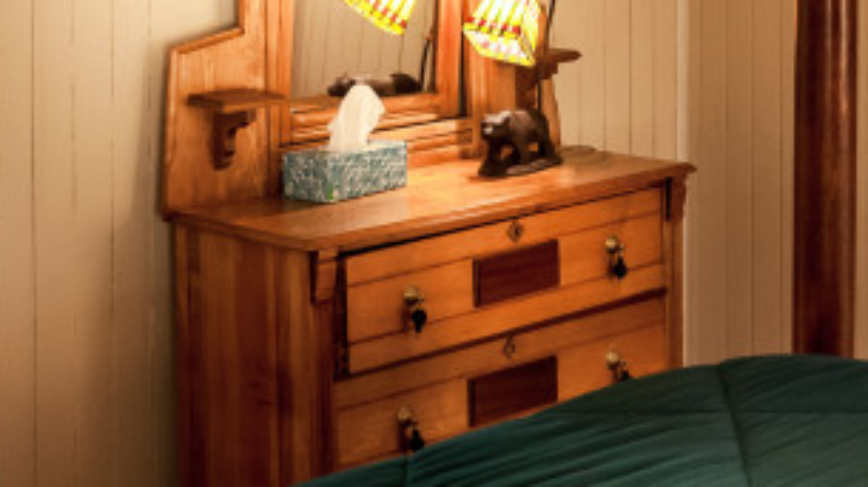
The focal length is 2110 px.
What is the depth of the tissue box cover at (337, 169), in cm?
412.3
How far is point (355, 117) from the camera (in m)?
4.176
